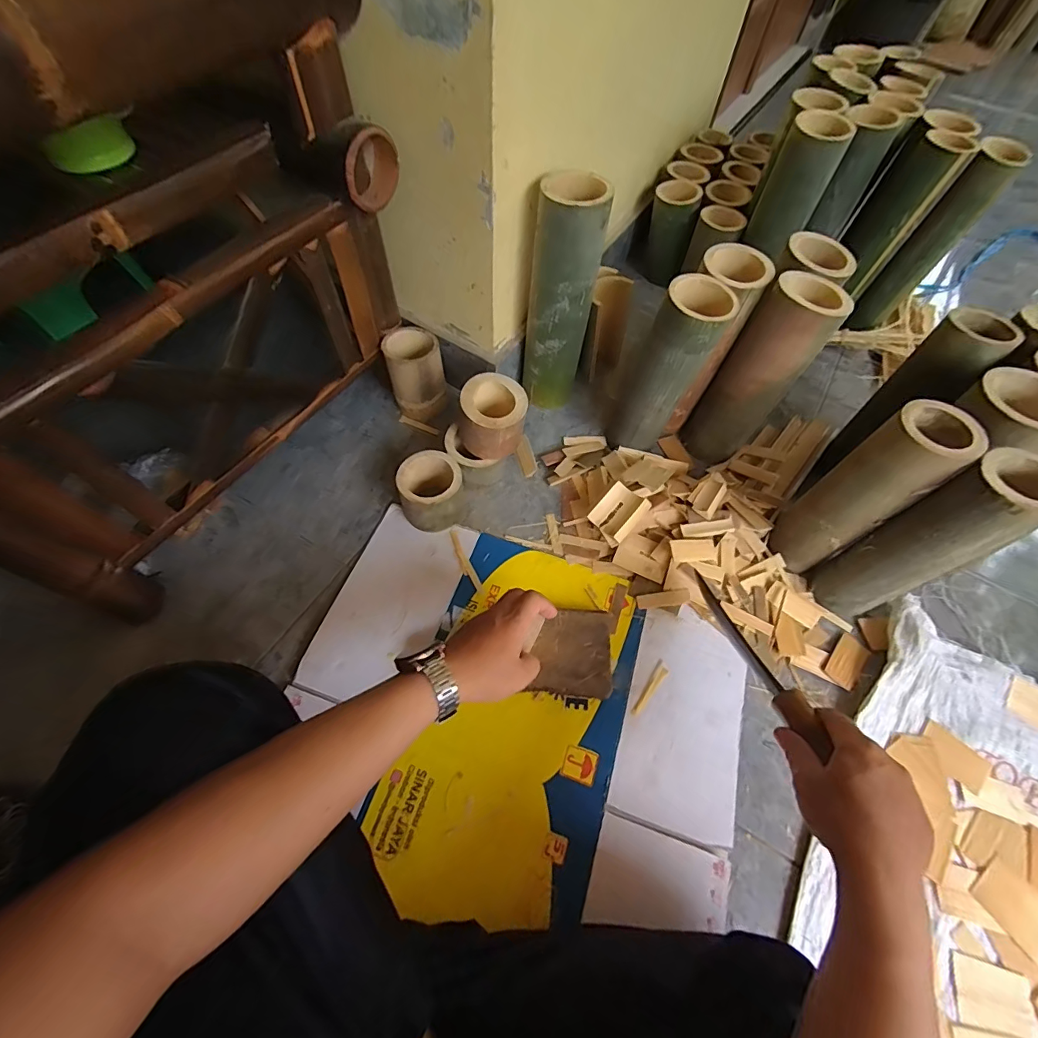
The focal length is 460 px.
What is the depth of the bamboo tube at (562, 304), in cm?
69.6
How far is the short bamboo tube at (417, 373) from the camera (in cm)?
75.7
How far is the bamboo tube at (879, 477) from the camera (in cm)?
57.3
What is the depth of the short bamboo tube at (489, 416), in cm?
65.5
